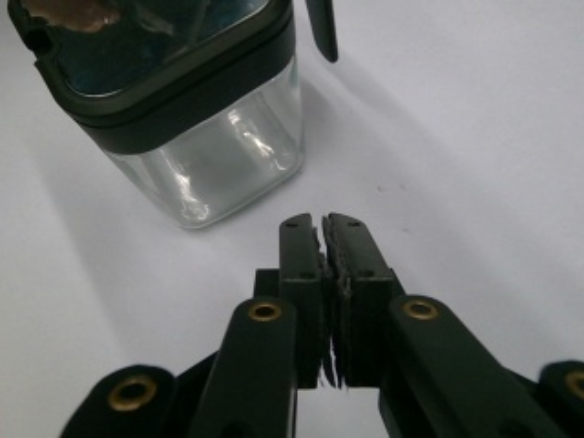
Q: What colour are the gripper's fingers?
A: The gripper's fingers are black.
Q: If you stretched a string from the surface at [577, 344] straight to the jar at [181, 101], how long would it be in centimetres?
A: 16.3
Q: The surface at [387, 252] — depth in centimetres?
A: 16.9
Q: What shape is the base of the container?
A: It is roughly square with rounded corners.
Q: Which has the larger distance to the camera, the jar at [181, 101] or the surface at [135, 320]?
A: surface at [135, 320]
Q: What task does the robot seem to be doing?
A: Approaching a container
